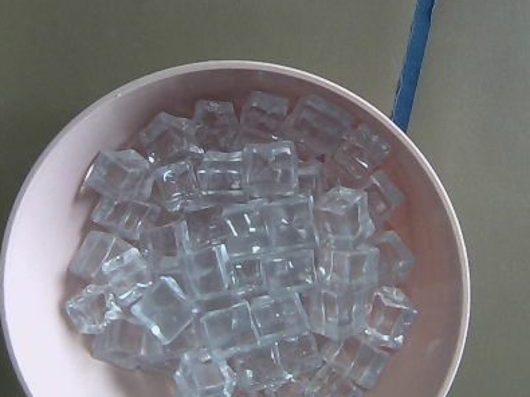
1. Depth of the ice @ (393, 315) from the viewer? Measure in cm.
31.0 cm
2. Determine the physical width of the ice @ (393, 315). Measure in cm.
2.2 cm
